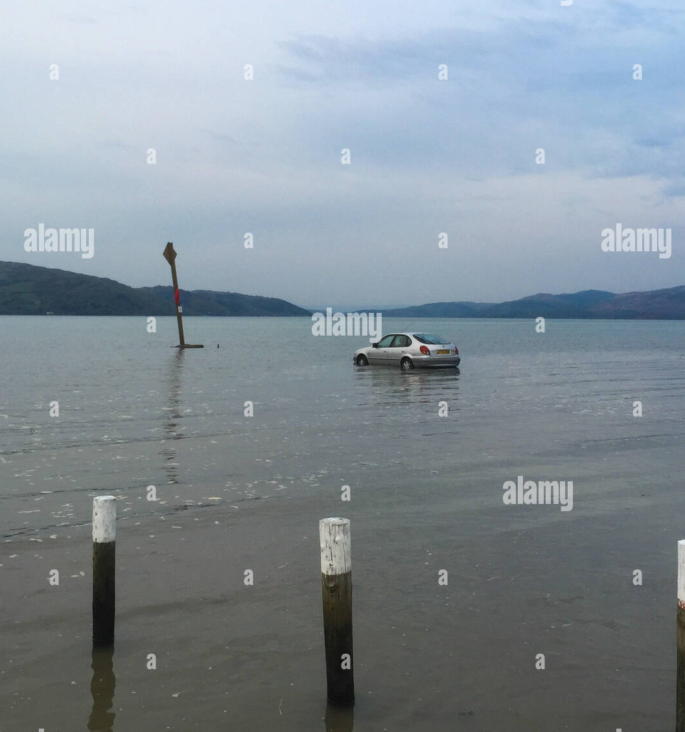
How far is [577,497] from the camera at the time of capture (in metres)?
11.6

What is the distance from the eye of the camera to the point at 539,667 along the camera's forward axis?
6.13m

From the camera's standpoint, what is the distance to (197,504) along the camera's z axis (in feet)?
36.6

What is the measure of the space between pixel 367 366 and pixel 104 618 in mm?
31223

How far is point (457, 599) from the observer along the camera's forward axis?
7525 mm

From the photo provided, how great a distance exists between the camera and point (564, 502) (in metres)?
11.3

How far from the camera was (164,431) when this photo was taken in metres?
17.9

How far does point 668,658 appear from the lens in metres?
6.28

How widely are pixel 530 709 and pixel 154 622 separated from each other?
124 inches

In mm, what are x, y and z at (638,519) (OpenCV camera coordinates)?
(3642, 1898, 10310)

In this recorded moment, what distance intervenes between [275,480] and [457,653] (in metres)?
6.74

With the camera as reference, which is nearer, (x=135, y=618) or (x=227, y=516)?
(x=135, y=618)

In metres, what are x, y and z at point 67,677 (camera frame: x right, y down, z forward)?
(-1.93, 2.19, 5.91)

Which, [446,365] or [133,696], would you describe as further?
[446,365]

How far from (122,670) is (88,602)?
1546 millimetres

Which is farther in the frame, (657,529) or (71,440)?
(71,440)

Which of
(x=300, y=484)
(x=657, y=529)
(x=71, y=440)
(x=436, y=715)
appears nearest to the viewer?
(x=436, y=715)

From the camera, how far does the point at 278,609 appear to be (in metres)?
7.32

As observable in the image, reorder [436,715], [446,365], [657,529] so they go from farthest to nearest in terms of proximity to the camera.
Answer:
[446,365] > [657,529] > [436,715]

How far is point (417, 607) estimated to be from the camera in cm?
734

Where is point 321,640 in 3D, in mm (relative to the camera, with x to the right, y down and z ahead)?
(-163, 2161, 6610)

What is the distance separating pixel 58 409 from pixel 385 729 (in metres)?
18.3

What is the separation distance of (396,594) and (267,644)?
154 centimetres
